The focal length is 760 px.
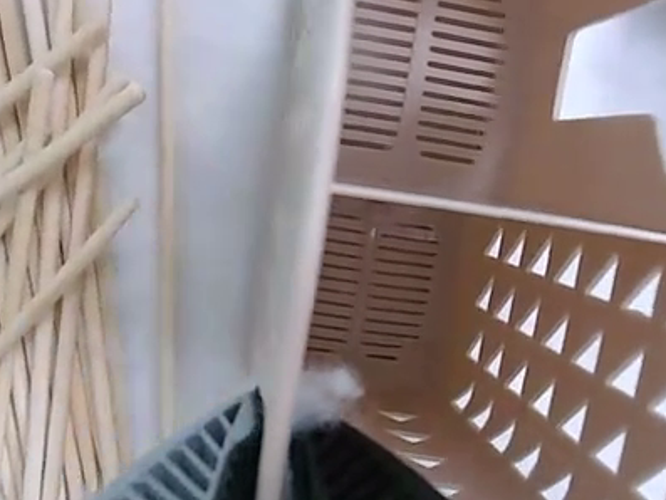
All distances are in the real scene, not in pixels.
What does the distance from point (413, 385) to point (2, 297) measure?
13.5 centimetres

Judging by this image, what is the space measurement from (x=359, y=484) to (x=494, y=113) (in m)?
0.167

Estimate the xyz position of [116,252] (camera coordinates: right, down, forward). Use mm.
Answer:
(-71, 1, 246)

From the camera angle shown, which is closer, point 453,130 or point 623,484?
point 623,484

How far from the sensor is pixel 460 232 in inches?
10.00

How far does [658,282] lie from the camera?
155mm

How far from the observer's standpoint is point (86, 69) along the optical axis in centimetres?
23.2

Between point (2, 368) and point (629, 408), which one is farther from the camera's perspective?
point (2, 368)

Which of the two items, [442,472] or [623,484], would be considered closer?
[623,484]

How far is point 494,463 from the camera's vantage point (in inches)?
7.76

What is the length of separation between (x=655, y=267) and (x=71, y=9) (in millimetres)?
179

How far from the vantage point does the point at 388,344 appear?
25.5 cm

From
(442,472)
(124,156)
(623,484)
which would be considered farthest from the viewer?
(124,156)

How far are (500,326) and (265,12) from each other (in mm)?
119

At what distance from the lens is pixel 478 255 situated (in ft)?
0.800

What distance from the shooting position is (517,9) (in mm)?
233

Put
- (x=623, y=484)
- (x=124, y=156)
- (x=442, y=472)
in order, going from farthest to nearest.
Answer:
(x=124, y=156) → (x=442, y=472) → (x=623, y=484)

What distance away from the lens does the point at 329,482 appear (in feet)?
0.360

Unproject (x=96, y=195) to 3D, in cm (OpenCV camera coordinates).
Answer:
(-7.5, -1.7, 24.1)

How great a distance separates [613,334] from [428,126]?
0.106 meters

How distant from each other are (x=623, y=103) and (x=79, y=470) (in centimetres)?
21.5

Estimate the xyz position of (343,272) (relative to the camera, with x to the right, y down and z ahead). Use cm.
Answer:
(0.3, 0.8, 25.5)

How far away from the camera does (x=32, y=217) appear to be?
0.233m
